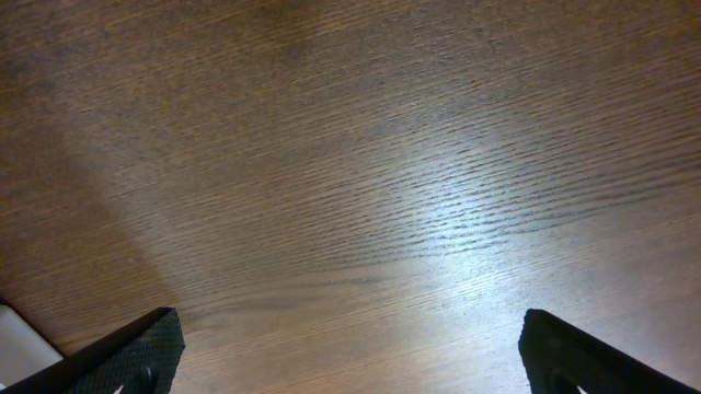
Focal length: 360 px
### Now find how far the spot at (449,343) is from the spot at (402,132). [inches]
6

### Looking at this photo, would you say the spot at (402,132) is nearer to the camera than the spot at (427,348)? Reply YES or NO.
YES

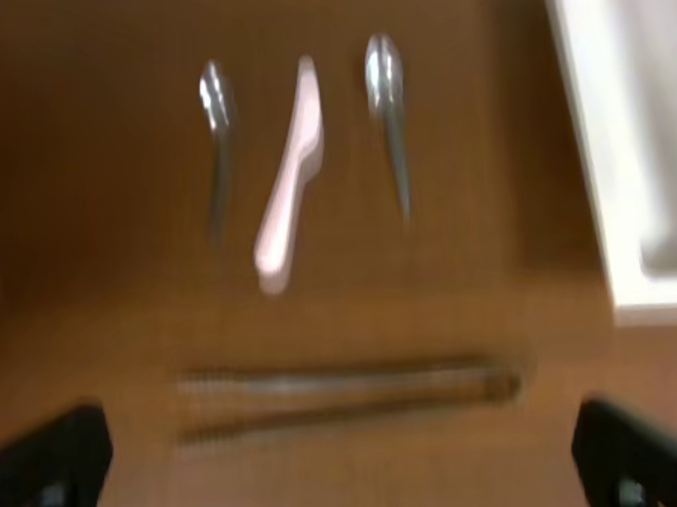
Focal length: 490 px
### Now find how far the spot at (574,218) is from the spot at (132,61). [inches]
16

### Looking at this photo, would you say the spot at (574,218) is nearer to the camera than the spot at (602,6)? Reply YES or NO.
YES

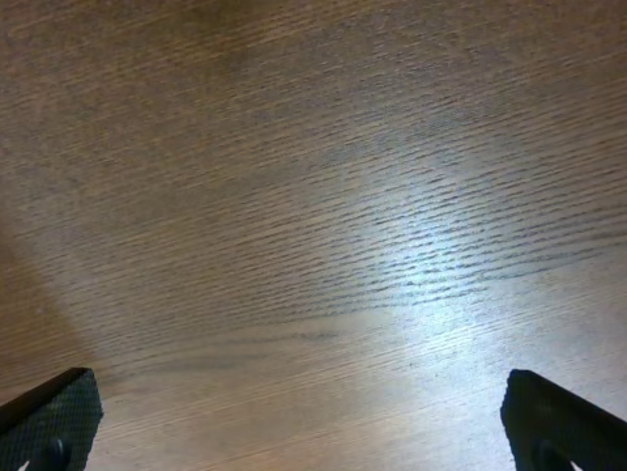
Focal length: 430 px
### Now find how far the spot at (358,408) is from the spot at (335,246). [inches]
4

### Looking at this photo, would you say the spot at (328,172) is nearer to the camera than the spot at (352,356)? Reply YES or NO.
YES

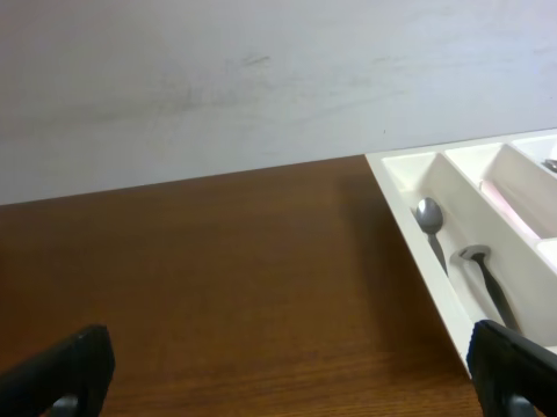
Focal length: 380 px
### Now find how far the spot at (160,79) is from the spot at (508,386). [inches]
23

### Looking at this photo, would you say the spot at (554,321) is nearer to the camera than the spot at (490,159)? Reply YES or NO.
YES

